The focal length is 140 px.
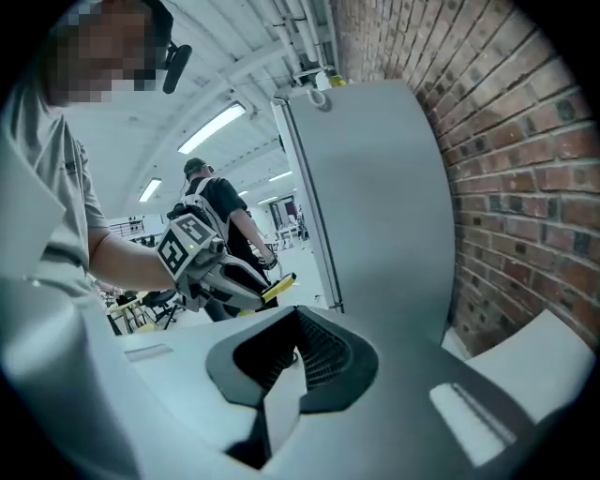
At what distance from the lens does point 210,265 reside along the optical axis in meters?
0.201

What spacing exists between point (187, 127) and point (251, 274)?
2.554 metres

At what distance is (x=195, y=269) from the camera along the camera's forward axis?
183 mm

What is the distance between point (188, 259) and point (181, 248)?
0.066ft

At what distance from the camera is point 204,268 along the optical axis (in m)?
0.192

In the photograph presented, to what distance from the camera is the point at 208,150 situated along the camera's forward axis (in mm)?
2294

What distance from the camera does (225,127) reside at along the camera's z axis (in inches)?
73.45

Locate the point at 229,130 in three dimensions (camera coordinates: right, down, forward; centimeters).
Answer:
(-122.3, -186.4, 197.6)

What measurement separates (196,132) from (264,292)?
2190mm

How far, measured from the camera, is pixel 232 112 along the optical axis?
47.79 inches

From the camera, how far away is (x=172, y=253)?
0.557 feet

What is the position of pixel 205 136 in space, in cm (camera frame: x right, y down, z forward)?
(-124.5, -134.9, 144.3)

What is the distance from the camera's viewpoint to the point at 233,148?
2.577 metres

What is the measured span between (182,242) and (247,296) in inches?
4.95

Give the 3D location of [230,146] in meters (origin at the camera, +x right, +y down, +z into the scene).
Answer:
(-1.428, -1.879, 2.462)

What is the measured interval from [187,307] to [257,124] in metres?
2.870

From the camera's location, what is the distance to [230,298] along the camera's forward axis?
0.636 ft
